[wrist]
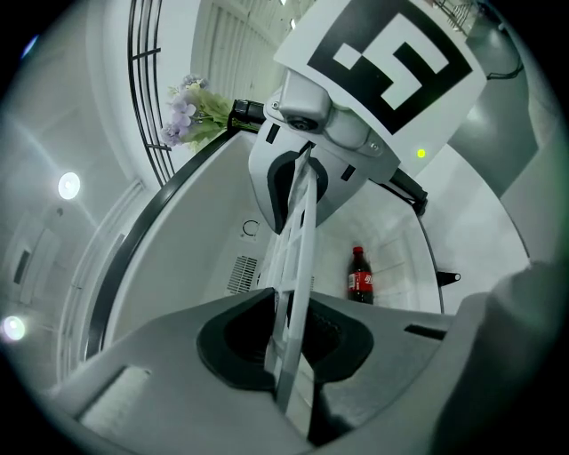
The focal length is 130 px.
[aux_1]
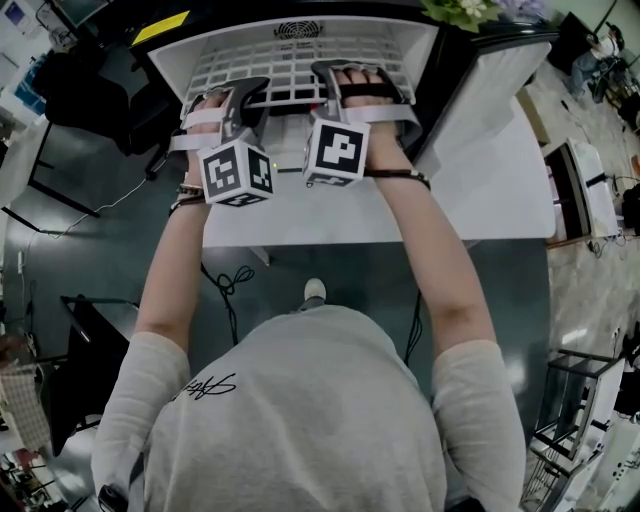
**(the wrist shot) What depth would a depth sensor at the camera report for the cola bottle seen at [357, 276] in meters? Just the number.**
0.301

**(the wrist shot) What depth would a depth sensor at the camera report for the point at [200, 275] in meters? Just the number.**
0.203

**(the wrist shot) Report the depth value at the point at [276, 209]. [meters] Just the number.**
0.133

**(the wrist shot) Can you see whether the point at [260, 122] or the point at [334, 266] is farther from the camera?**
point at [334, 266]

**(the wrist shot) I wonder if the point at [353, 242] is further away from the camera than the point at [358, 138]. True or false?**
True

